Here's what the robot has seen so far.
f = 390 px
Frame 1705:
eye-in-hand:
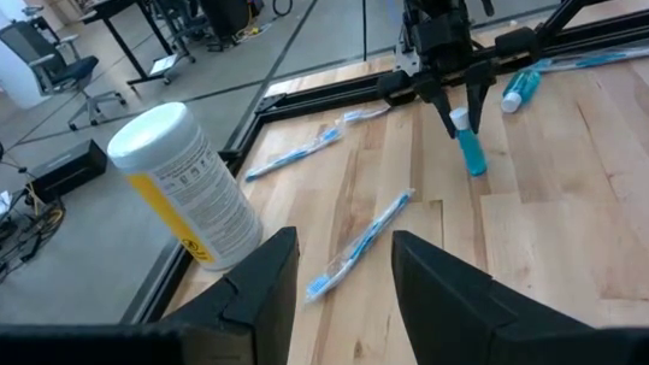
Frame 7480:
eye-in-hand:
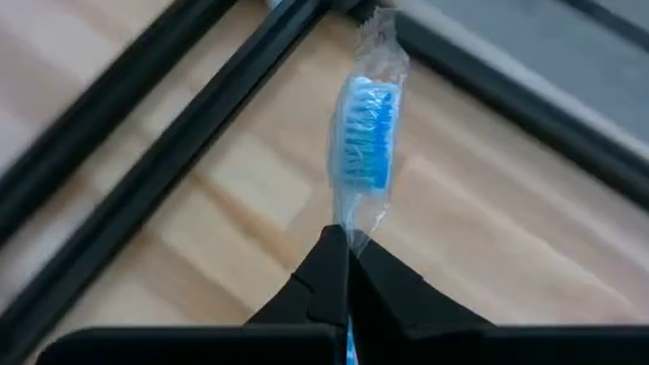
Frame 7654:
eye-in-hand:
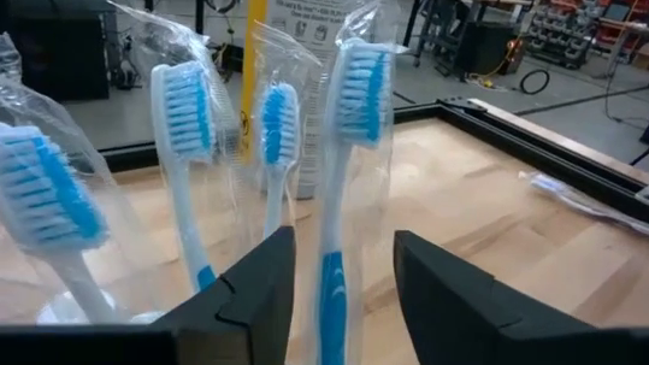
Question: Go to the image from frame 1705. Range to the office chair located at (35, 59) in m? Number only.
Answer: 3.697

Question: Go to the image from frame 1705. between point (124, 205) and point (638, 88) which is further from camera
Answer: point (124, 205)

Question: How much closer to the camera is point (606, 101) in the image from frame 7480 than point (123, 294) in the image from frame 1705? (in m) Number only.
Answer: 1.698

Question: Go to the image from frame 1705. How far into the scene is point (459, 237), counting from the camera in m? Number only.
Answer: 0.448

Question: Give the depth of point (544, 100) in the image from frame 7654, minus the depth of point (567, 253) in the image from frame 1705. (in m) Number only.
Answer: 3.453

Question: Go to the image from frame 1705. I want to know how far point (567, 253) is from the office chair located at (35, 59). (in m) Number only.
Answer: 4.712

